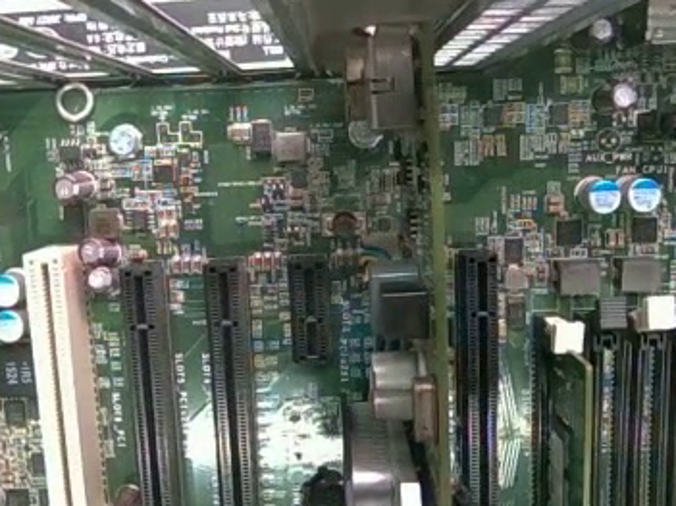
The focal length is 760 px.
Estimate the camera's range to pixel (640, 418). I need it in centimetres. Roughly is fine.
about 19 cm

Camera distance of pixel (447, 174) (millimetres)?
about 185 mm

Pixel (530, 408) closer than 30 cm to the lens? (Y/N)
Y

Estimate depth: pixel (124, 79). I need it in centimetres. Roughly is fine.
about 18 cm

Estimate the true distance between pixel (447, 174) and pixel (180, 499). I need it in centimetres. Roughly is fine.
about 11 cm

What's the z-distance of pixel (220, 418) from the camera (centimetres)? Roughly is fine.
about 19 cm

